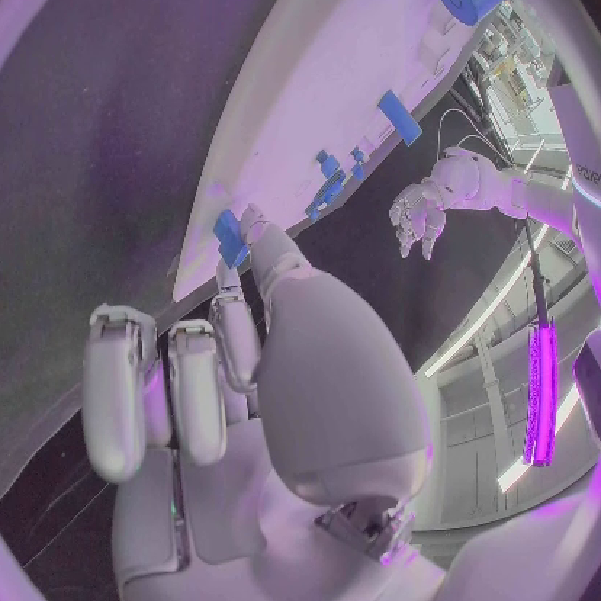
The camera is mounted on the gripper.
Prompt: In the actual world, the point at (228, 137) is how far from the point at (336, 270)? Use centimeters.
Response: 92.1 centimeters

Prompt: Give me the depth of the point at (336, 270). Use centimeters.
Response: 96.0 centimeters

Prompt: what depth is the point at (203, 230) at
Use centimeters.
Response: 10.9 centimeters

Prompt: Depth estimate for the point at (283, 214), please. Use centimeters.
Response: 22.2 centimeters

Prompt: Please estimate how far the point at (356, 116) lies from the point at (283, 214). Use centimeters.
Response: 12.6 centimeters

